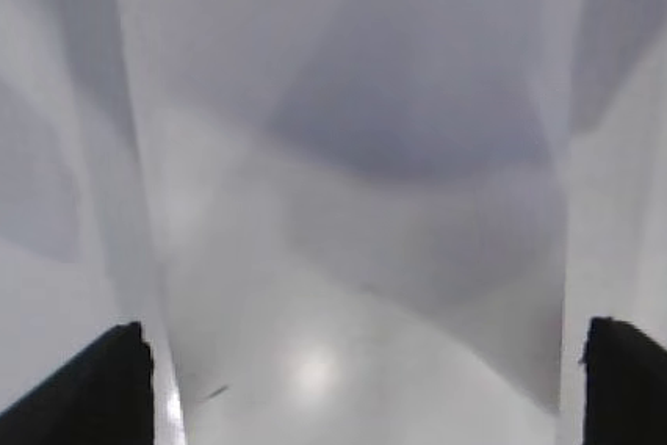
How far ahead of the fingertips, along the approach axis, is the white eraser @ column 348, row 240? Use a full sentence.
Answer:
The axial distance from the jaws to the white eraser @ column 348, row 240 is 8 millimeters.
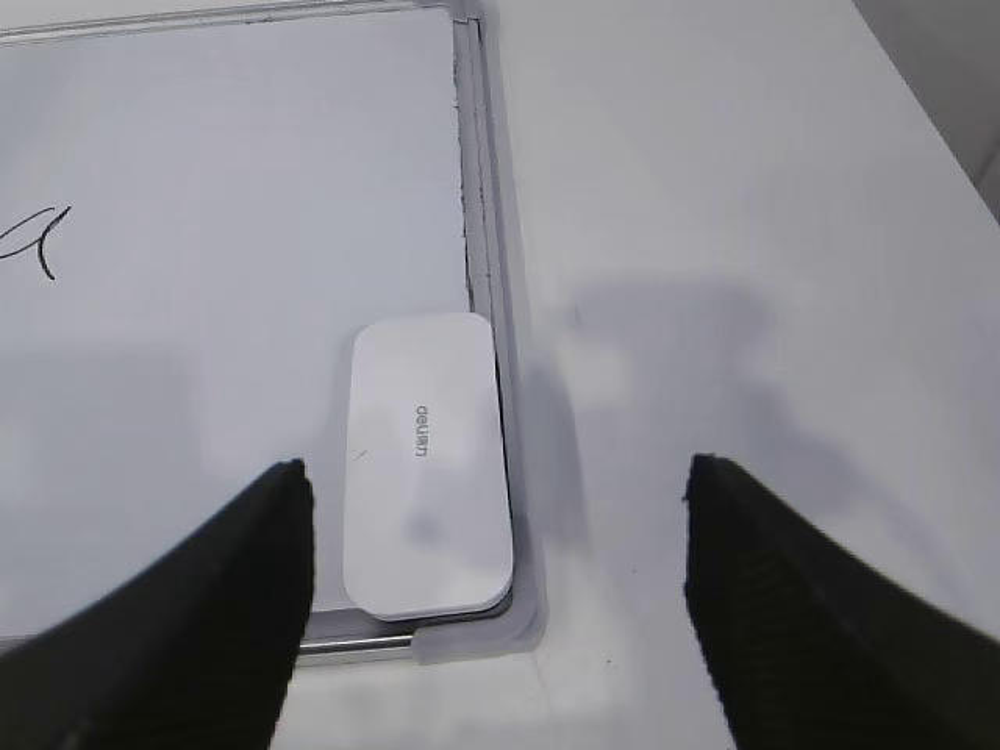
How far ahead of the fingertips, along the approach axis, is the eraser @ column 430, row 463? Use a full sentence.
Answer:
The axial distance from the jaws to the eraser @ column 430, row 463 is 147 millimeters.
